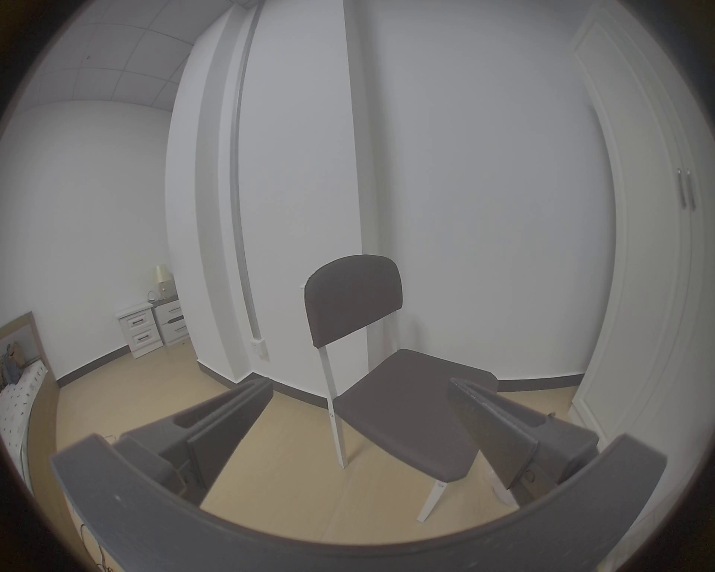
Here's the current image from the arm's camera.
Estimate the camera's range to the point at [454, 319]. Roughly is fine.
34 in.
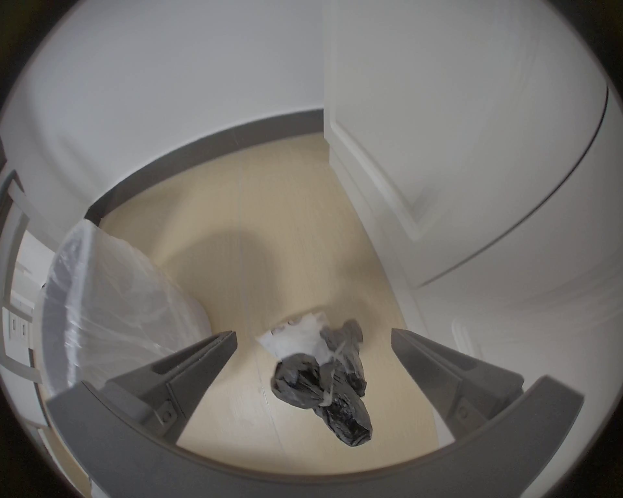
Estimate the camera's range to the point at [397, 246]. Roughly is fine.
8 in.
